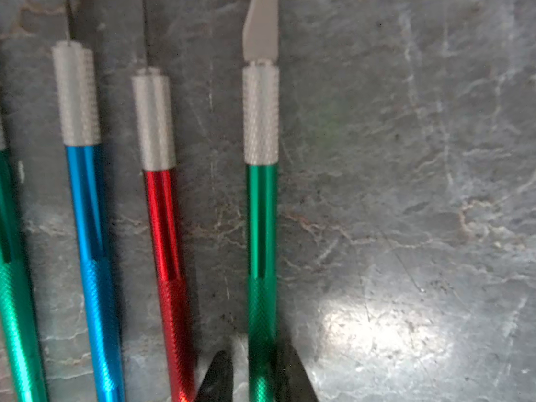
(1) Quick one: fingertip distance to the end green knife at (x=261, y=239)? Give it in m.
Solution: approx. 0.04 m
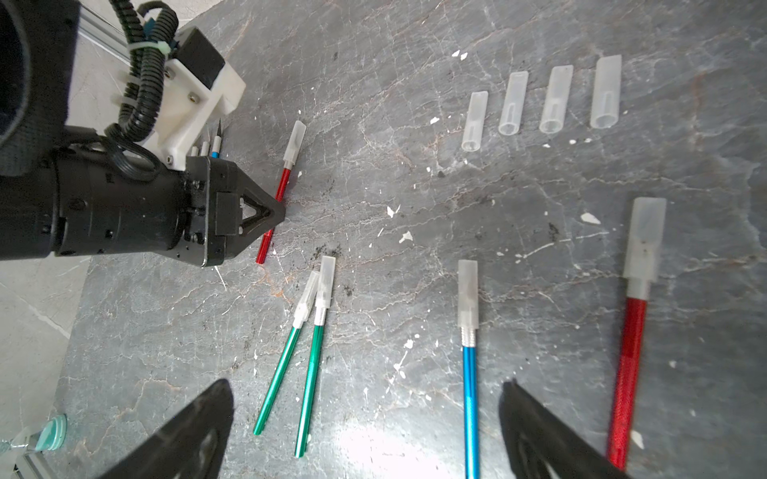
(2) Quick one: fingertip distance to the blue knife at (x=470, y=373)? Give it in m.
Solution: approx. 0.10 m
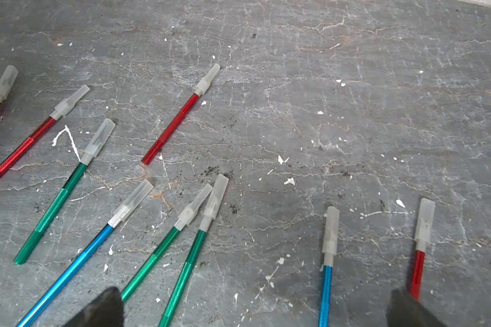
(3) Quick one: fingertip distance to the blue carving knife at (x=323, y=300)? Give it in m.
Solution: approx. 0.16 m
